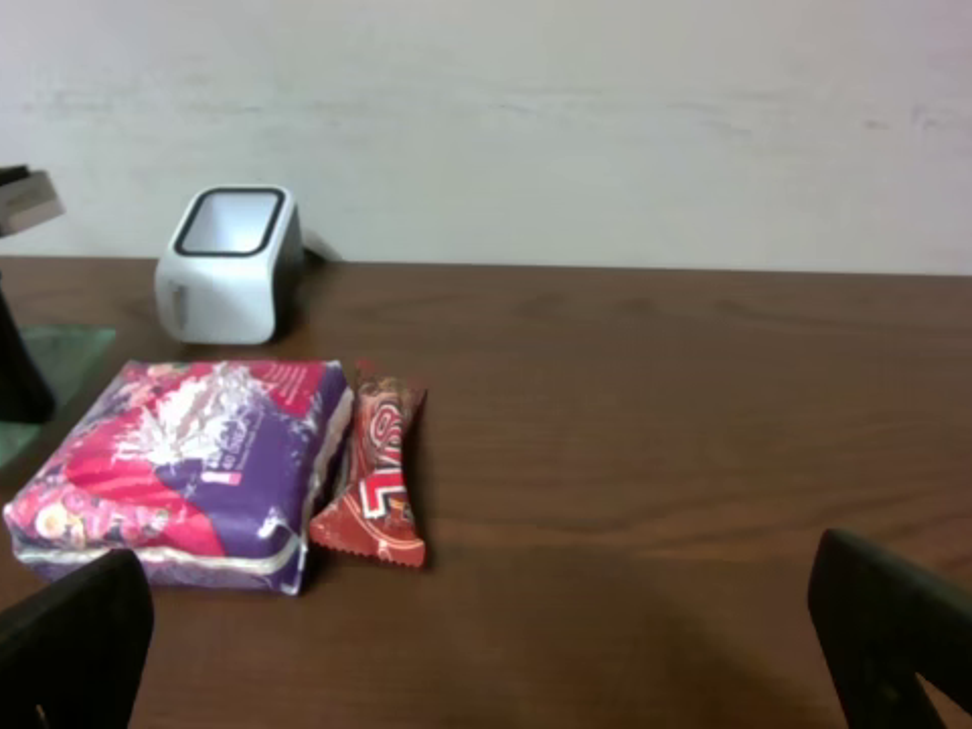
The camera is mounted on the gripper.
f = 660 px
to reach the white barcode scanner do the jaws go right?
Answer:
no
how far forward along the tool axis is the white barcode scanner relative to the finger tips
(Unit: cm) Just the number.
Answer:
37.4
